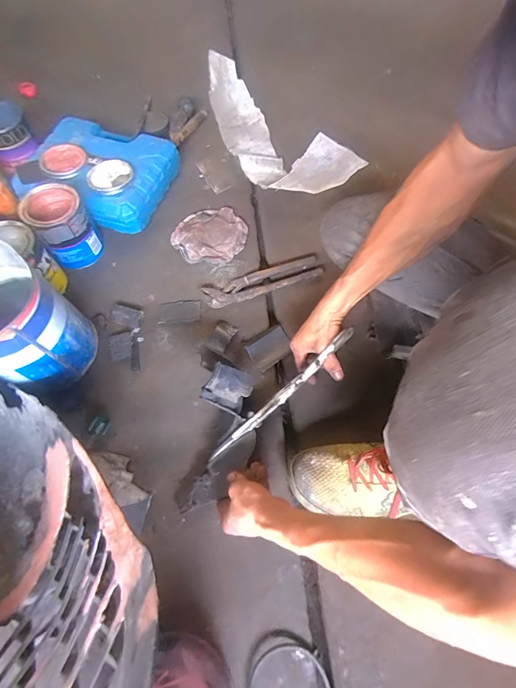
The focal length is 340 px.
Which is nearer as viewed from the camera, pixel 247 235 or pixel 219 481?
pixel 219 481

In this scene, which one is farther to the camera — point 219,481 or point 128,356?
point 128,356

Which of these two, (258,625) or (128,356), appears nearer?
(258,625)

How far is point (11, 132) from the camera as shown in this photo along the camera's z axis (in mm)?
666

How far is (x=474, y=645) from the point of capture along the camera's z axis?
0.723 ft

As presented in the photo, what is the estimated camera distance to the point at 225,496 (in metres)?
0.48

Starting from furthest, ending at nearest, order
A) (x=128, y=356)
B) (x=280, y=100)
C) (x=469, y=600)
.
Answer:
(x=280, y=100)
(x=128, y=356)
(x=469, y=600)

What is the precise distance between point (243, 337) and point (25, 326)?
0.33 m

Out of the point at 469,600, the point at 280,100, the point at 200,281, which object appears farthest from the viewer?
the point at 280,100

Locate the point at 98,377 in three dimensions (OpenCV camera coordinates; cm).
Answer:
(-27.1, 5.8, 57.2)

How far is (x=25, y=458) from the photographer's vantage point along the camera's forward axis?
18.38 inches

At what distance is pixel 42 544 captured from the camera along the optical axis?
394 mm

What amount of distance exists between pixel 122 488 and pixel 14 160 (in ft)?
2.32

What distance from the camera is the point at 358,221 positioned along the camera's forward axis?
19.92 inches

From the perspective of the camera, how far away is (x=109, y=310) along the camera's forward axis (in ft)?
2.06

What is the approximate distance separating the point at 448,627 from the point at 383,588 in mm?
48

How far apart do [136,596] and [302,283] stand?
546 mm

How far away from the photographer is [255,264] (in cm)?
69.1

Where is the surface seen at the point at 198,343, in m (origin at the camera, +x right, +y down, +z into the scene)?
(-0.108, 0.000, 0.610)

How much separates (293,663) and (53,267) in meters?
0.71

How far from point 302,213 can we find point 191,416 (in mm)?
495

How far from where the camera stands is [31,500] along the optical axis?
1.479ft

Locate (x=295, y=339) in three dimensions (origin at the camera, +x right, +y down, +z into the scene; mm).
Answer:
(60, -7, 538)
